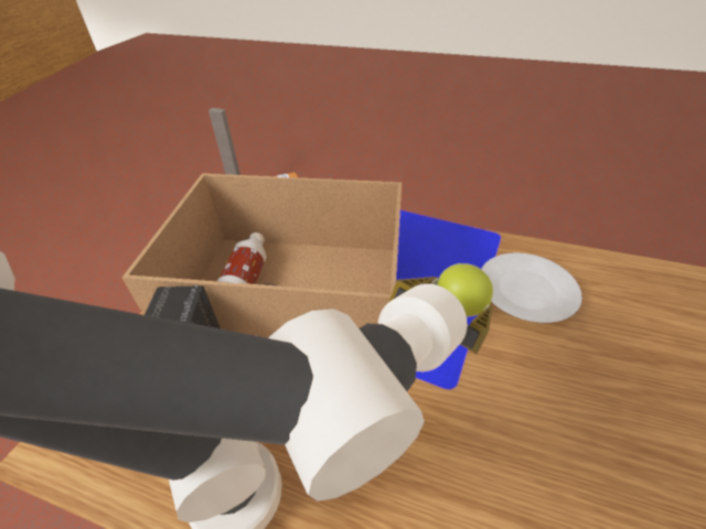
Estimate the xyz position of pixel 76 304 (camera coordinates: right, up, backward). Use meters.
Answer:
(-0.165, -0.024, -0.240)

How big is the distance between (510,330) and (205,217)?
0.630 meters

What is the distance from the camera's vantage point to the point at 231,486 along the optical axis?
16.04 inches

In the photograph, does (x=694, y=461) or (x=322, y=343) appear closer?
(x=322, y=343)

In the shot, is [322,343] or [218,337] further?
[322,343]

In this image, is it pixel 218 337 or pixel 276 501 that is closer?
pixel 218 337

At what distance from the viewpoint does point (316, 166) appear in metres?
2.724

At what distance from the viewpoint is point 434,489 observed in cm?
52.9

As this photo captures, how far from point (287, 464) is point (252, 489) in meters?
0.126

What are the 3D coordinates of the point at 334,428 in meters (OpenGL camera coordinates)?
(-0.011, -0.098, -0.240)

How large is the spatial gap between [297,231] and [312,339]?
0.611 metres

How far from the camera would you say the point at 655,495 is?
0.518 m

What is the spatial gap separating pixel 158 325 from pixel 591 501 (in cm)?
57.0

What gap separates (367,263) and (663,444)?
55.6 cm

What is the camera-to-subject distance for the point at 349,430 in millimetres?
236

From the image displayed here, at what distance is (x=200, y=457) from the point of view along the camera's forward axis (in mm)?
380

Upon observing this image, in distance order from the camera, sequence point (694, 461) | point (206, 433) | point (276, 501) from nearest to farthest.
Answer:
1. point (206, 433)
2. point (276, 501)
3. point (694, 461)

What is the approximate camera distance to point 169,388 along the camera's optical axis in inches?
9.07

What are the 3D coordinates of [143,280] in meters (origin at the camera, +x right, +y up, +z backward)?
(-0.307, -0.023, -0.588)

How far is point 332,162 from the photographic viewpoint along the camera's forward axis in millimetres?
2764

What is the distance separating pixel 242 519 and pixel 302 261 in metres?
0.490

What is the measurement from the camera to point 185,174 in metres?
2.687

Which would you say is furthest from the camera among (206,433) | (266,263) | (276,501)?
(266,263)
